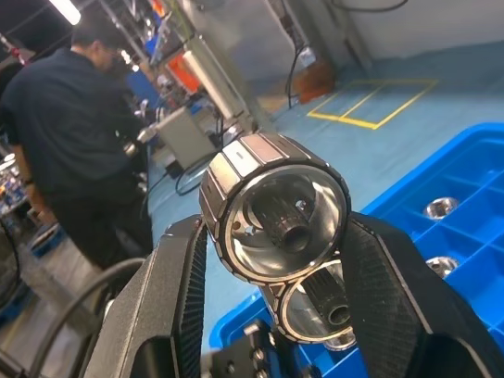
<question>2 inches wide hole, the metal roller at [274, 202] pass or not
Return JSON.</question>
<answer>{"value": true}</answer>
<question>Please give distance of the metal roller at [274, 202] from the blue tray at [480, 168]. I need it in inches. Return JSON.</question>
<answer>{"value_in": 14.7}</answer>
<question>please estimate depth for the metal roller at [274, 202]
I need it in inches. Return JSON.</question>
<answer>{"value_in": 3.5}</answer>
